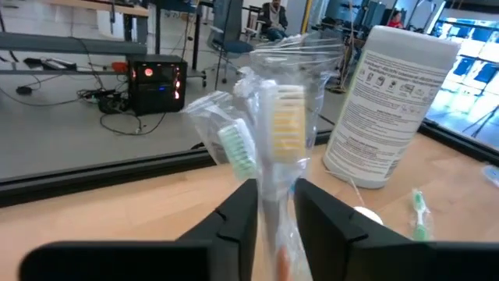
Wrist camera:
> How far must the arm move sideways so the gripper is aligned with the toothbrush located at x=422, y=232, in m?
Right: 0.195 m
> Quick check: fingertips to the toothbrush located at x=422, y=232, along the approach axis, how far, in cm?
Roughly 15.0 cm
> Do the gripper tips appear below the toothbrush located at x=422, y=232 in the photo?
No
